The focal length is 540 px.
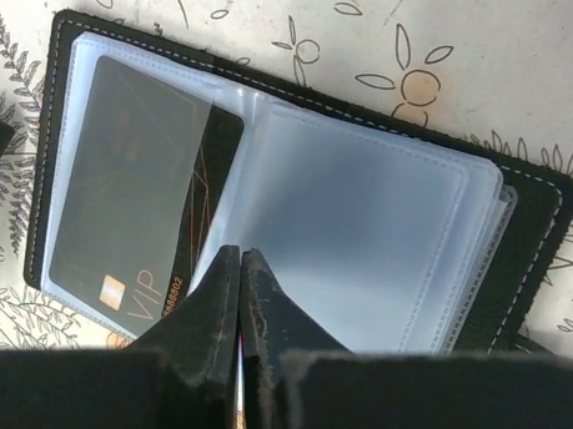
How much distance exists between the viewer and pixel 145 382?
1.30 inches

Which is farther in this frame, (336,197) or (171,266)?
(171,266)

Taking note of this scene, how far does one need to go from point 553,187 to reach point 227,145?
82mm

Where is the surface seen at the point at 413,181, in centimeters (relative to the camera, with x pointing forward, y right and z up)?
(13.3, 3.0, 0.8)

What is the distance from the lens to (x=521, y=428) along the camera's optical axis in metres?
0.032

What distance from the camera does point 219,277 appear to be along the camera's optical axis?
117mm

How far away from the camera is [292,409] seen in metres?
0.033

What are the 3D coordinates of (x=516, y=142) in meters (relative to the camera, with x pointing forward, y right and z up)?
(0.132, 0.054, 0.017)

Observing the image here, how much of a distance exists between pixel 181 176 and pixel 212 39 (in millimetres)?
41

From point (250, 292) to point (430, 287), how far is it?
0.051 metres

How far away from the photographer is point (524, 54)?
0.415 feet

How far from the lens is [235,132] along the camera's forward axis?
149mm

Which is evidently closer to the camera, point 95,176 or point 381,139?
point 381,139

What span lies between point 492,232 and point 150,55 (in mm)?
105

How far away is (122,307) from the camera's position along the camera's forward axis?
17.9cm

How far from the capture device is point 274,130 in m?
0.144

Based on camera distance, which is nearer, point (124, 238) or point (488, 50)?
point (488, 50)

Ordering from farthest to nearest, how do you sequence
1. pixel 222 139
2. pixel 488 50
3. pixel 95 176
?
1. pixel 95 176
2. pixel 222 139
3. pixel 488 50

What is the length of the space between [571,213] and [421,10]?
0.195ft

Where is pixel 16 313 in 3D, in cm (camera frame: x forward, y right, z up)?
(21.9, -11.3, -4.2)

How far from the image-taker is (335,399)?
0.107 ft

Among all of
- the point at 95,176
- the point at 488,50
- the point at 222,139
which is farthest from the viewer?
the point at 95,176

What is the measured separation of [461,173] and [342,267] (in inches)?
1.50
